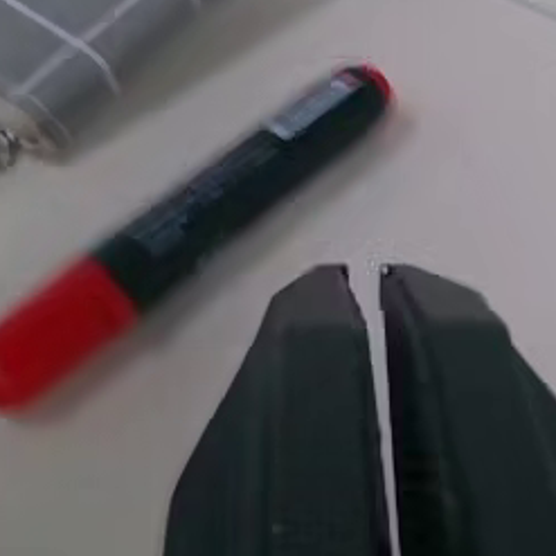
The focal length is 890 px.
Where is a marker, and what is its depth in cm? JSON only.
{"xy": [93, 305], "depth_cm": 17.5}
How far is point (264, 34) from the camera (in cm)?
27.2
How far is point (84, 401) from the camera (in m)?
0.181
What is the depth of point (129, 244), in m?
0.185
